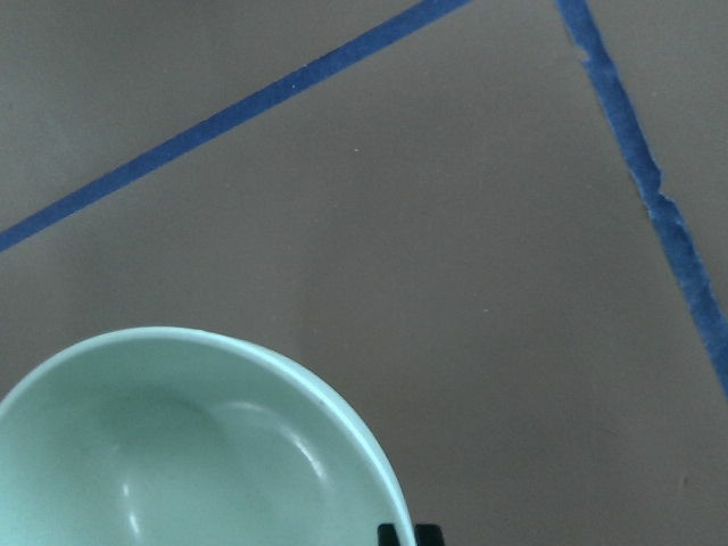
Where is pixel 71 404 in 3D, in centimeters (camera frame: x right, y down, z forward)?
(-10.2, 4.6, 18.2)

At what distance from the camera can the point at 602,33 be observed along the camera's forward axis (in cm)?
19.7

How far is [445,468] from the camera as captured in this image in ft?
0.71

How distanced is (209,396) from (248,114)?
12.7cm

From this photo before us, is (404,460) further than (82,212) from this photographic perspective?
No

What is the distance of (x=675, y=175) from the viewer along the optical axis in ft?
0.62

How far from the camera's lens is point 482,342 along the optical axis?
212mm

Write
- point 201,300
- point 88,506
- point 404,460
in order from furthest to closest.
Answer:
point 201,300 → point 404,460 → point 88,506

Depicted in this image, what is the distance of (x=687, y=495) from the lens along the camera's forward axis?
19.1 centimetres

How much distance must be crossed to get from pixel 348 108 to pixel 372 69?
0.02 m

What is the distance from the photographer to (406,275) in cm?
22.0

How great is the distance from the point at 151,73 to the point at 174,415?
166 millimetres

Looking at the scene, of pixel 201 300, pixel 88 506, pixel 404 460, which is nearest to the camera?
pixel 88 506

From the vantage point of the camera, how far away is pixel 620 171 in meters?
0.20

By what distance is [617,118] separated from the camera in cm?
19.6

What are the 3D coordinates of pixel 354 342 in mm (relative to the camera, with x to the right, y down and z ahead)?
(-5, 31, 228)

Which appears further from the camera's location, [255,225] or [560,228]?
[255,225]

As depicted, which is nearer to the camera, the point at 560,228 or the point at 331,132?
the point at 560,228

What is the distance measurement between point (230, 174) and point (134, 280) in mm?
73

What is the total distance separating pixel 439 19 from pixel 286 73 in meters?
0.07

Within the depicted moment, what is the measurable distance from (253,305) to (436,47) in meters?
0.14

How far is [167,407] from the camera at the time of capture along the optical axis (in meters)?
0.19

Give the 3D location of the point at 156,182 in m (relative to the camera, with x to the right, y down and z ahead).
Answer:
(-0.102, -0.043, 0.256)
